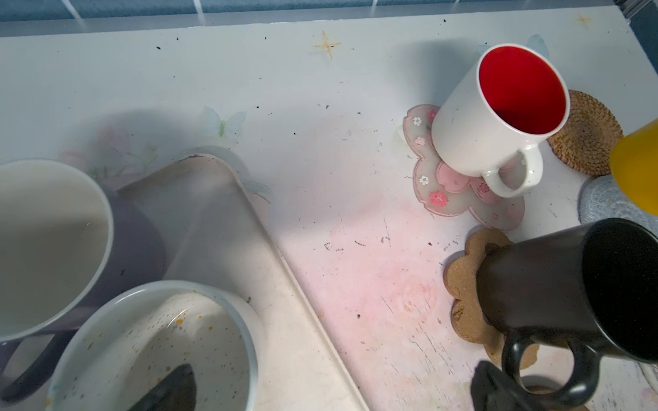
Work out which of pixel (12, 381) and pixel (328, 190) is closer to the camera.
In the comparison between pixel (12, 381) and pixel (328, 190), the closer to the camera is pixel (12, 381).
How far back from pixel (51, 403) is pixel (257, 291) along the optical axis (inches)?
The range offset of pixel (257, 291) beyond pixel (51, 403) is 4.3 inches.
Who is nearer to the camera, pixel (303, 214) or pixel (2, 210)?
From the camera's viewpoint, the closer of pixel (303, 214) and pixel (2, 210) is pixel (2, 210).
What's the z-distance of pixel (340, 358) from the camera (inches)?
In this image, the depth of pixel (340, 358) is roughly 8.7 inches.
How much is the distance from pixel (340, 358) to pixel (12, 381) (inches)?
distance from pixel (340, 358) to pixel (12, 381) is roughly 7.7 inches
